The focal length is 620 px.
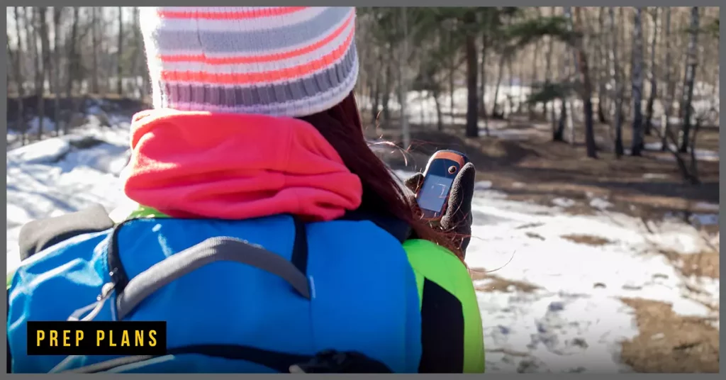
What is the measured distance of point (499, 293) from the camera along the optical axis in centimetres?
309

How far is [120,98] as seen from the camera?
895cm

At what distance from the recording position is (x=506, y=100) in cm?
1102

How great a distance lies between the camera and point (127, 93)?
965cm

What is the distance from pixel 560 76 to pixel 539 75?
14.8 ft

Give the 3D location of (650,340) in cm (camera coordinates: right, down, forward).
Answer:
(120, 63, 259)

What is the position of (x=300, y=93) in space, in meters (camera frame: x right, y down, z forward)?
(-0.05, -0.08, 0.52)

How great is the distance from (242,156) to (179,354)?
15 centimetres

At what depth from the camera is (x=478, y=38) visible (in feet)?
29.0

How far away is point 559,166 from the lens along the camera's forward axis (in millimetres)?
7438

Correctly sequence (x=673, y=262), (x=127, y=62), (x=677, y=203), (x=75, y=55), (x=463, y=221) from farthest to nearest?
(x=127, y=62)
(x=75, y=55)
(x=677, y=203)
(x=673, y=262)
(x=463, y=221)

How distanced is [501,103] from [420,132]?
9.74 feet

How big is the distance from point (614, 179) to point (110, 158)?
499cm

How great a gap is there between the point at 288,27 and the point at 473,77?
336 inches

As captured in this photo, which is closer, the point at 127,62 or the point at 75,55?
the point at 75,55

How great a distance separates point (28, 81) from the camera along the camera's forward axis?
767 centimetres

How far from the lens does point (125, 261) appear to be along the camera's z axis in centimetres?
43

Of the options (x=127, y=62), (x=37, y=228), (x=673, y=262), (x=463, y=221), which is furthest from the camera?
(x=127, y=62)

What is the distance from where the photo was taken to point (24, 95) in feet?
24.3

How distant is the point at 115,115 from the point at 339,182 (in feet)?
26.0

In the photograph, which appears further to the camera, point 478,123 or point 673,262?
point 478,123

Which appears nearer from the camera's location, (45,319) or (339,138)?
(45,319)

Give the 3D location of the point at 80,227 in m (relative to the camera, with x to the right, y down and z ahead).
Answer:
(-0.22, 0.03, 0.49)
